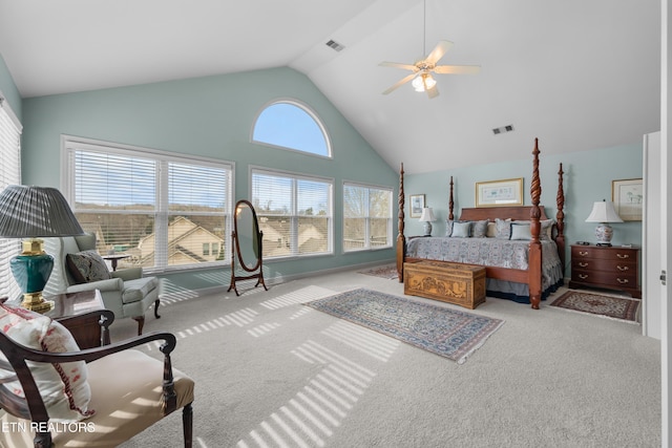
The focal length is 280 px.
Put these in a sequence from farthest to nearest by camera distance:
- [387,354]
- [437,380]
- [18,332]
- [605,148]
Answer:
[605,148] → [387,354] → [437,380] → [18,332]

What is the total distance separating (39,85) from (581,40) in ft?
21.0

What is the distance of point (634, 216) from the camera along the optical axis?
455 cm

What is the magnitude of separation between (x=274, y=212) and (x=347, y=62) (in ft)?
10.0

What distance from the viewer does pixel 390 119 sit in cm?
607

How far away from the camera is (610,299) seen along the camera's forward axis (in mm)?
4035

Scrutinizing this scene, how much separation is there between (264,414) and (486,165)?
6.38 metres

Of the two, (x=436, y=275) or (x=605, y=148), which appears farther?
(x=605, y=148)

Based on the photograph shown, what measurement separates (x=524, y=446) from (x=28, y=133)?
5.15 metres

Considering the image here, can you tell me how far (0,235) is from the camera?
1.46 m

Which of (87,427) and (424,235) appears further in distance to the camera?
(424,235)

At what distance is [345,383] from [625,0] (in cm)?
506

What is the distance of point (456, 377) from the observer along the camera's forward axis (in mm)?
2107

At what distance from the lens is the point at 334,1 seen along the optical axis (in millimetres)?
3342

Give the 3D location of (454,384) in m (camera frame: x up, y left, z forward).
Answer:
(-1.15, -0.84, 2.02)

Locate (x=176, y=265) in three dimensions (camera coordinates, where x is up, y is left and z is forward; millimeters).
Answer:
(-618, 2342, 4160)

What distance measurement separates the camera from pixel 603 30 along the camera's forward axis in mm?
3547

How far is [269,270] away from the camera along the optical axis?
5180mm

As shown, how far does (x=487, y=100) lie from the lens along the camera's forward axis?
493cm

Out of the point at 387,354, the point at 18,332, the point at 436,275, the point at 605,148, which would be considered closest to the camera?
the point at 18,332

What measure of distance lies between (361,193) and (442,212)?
2.06 meters

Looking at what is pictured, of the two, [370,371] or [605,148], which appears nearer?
[370,371]

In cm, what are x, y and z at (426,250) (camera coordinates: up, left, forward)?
(-47, -163, 506)
